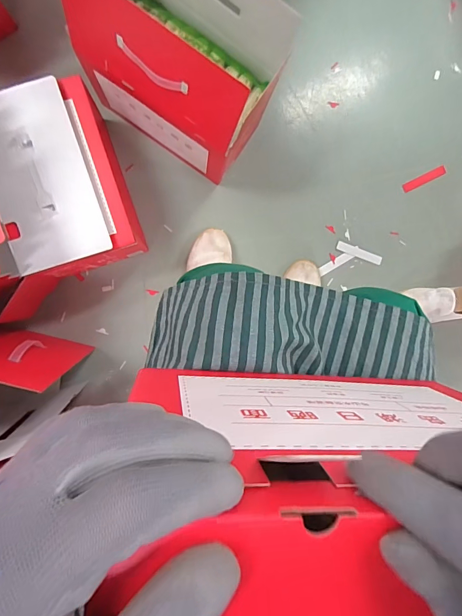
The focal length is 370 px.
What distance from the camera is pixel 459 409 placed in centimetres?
28.3

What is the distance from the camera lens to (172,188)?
84.1 centimetres

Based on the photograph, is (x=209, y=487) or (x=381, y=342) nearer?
(x=209, y=487)

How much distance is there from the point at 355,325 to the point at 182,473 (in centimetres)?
31.0

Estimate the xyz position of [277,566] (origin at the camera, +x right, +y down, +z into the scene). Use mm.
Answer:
(17, 92, 133)

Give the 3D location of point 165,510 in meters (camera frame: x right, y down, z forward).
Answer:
(-0.019, 0.060, 0.112)

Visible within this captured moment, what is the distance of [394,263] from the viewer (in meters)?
0.908

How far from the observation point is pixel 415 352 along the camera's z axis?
38.5cm

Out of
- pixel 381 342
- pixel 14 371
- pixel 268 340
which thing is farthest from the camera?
pixel 14 371

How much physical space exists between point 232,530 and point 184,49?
562 millimetres

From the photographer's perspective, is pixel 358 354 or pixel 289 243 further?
pixel 289 243

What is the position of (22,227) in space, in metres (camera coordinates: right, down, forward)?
(-0.355, -0.139, 0.649)

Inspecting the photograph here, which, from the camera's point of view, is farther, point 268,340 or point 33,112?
point 33,112

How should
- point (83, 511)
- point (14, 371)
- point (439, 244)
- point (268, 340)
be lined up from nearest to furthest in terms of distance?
point (83, 511) < point (268, 340) < point (14, 371) < point (439, 244)

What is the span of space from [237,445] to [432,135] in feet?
3.390

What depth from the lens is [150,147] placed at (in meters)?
0.825

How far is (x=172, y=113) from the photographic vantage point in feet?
2.061

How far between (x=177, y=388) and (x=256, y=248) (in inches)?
24.81

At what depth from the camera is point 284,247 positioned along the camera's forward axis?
86.7 cm

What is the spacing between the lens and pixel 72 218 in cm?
64.9

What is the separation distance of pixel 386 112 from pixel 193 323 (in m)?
0.860

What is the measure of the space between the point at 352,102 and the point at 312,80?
0.363 ft

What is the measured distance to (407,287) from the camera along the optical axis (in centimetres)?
91.9
